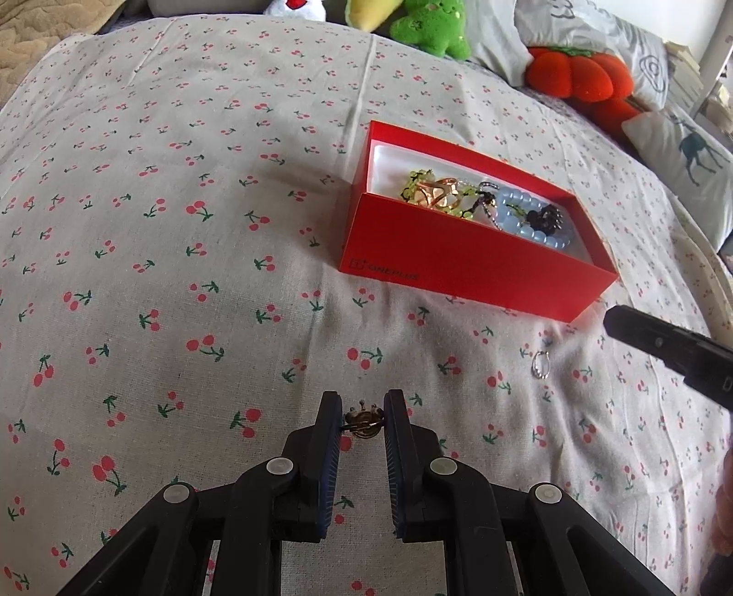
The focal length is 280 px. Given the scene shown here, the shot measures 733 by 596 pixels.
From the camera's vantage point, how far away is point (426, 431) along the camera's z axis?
95 mm

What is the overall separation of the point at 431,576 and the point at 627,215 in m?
0.537

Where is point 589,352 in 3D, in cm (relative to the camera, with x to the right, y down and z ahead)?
(16.5, 3.3, 21.1)

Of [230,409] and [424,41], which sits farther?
[424,41]

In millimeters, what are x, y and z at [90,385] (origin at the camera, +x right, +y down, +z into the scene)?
(-129, 36, 115)

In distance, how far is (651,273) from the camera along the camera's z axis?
0.319 metres

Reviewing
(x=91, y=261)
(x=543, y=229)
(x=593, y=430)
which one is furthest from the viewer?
(x=543, y=229)

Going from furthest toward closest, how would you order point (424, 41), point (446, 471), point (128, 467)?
1. point (424, 41)
2. point (128, 467)
3. point (446, 471)

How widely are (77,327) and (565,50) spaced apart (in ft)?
3.488

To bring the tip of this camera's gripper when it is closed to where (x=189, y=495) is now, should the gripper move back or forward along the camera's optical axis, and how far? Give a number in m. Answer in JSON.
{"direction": "back", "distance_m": 0.067}

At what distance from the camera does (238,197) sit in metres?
0.196

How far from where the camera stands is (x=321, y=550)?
0.107 meters

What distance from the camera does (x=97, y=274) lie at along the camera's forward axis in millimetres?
143

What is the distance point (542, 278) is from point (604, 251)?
6.6 cm

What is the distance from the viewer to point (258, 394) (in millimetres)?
142

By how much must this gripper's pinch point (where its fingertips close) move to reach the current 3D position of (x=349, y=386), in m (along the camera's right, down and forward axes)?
(-0.008, 0.002, 0.027)

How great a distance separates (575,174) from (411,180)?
0.349m

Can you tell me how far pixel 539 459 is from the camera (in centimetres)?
15.8

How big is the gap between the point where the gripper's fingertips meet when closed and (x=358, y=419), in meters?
0.011

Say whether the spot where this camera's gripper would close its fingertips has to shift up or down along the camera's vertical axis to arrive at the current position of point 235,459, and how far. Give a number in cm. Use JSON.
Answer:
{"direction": "down", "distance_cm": 2.7}

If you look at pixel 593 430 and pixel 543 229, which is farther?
pixel 543 229

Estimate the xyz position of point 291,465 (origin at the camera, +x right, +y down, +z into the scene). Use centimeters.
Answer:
(-1.9, 3.9, 7.7)

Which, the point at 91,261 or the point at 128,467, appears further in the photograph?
the point at 91,261

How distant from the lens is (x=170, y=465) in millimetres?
111

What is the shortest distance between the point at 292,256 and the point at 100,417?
0.133 metres

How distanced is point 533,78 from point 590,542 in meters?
0.937

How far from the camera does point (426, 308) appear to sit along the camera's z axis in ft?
0.643
